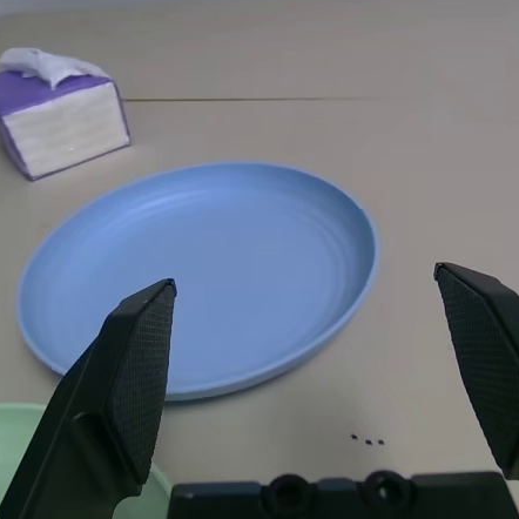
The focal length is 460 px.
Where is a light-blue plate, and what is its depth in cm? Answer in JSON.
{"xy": [200, 277], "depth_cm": 27.5}
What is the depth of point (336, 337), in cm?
23.5
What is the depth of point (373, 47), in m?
0.578
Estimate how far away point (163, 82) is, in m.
0.546
